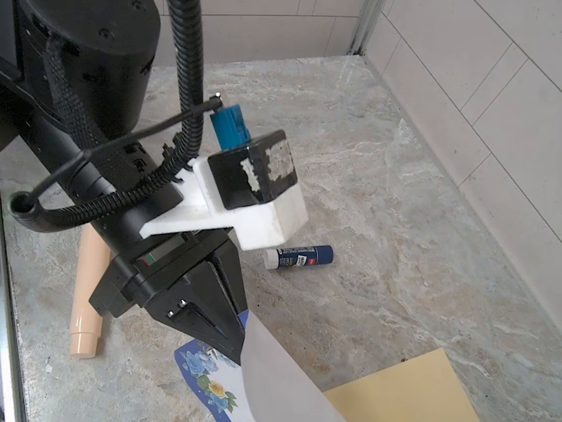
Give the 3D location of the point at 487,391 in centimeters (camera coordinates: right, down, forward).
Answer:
(28.6, 23.3, 44.7)

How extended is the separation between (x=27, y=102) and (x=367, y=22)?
796 millimetres

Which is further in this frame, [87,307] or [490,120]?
[490,120]

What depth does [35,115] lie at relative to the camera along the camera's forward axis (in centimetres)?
20.4

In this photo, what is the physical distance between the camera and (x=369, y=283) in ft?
1.65

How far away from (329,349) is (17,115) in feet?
1.25

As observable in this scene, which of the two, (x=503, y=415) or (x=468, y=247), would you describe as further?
(x=468, y=247)

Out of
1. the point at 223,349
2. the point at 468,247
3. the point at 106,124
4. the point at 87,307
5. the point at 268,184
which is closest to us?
the point at 268,184

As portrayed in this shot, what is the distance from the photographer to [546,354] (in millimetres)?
504

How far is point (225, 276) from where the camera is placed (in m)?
0.22

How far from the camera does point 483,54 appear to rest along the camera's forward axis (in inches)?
24.88

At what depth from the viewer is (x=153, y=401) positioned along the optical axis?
13.78 inches

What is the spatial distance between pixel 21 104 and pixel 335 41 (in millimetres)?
783

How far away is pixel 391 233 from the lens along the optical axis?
0.57 meters

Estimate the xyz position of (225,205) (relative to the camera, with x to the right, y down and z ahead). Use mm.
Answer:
(-28, -1, 173)

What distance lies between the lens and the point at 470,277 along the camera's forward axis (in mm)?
555

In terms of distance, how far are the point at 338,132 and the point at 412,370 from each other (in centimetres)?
41.5

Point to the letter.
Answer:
(297, 416)
